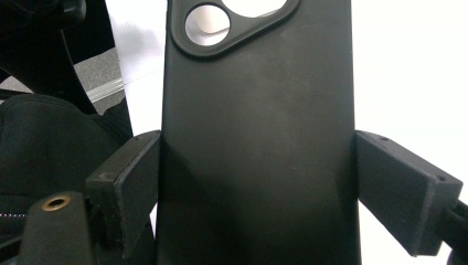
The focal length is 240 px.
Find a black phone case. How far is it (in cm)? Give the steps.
Location: (258, 181)
Edges: (162, 132), (353, 132)
Span in the image = 353 - 162 = 191 px
Real span ~ 6.7 cm
Distance from the camera = focal length * real span / span in the image = 240 * 6.7 / 191 = 8.4 cm
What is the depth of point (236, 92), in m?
0.082
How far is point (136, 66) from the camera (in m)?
0.317
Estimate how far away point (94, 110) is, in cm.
48.4
